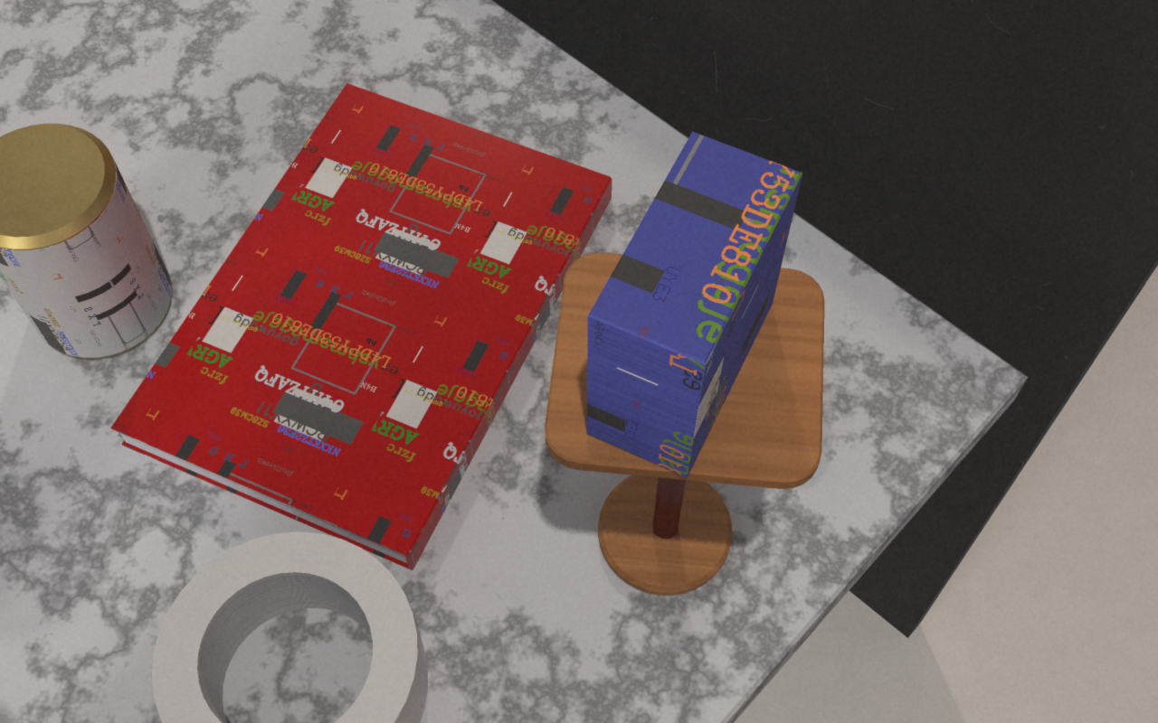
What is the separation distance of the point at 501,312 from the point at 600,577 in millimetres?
149

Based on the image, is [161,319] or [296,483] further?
[161,319]

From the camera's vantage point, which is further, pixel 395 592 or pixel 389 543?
pixel 389 543

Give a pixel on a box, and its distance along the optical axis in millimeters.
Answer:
(688,302), 437 millimeters

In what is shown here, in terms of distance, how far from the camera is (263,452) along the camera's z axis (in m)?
0.68

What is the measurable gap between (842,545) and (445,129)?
319 millimetres

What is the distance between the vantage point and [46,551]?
0.67 meters

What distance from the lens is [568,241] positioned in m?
0.74

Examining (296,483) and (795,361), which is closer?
(795,361)

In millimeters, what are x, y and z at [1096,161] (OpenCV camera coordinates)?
(284, -110, 755)

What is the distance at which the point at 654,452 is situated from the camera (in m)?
0.49

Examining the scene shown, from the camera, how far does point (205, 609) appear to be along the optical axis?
0.61 meters

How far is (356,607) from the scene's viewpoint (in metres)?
0.62

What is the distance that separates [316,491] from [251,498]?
0.132 ft

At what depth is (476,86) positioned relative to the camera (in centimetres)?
81.7

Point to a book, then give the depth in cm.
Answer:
(369, 323), 71.3 cm

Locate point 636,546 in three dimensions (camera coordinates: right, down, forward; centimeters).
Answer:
(2.8, 9.0, 66.4)

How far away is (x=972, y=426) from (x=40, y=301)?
47.1cm

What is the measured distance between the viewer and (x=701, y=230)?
45.1 cm
